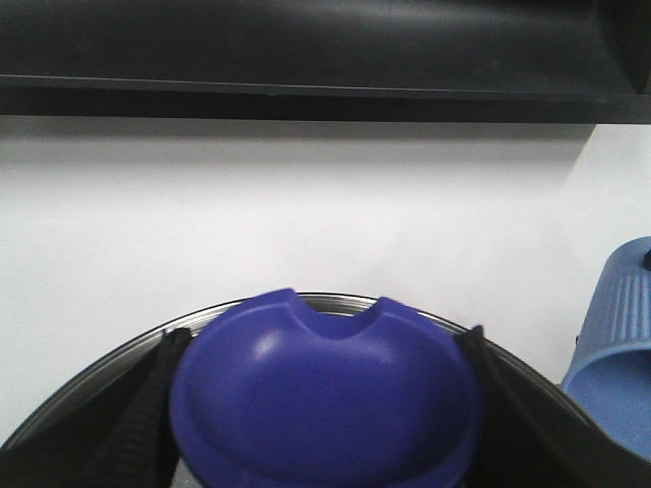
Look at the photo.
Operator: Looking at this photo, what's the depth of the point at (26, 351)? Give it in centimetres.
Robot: I'd say 40.5cm.
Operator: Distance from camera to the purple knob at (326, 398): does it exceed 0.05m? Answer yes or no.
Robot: yes
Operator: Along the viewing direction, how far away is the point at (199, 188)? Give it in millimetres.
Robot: The point at (199, 188) sits about 395mm away.
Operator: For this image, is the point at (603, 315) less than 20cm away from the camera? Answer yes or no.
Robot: no
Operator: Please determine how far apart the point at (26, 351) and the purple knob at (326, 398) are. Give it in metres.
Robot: About 0.394m.
